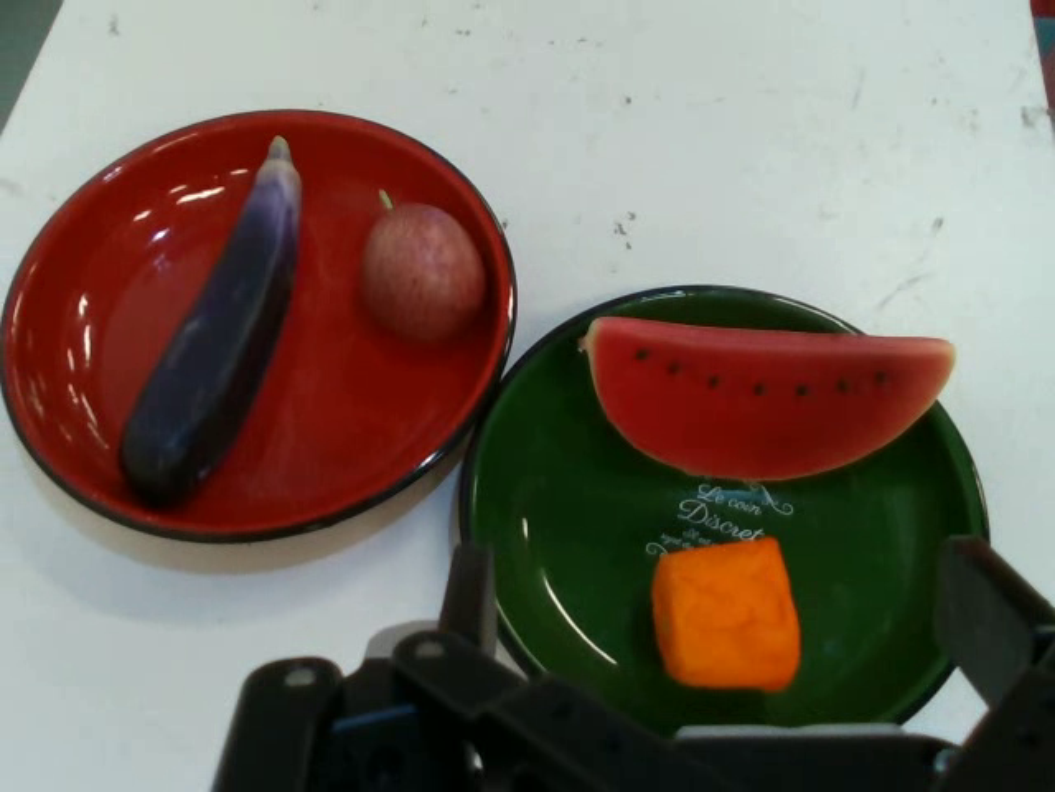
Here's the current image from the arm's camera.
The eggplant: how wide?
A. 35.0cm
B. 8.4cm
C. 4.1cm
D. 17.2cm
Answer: C
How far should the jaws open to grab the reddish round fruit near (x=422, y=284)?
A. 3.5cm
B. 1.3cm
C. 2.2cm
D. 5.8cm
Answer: D
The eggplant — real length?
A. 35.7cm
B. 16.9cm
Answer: B
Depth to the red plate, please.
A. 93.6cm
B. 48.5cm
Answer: B
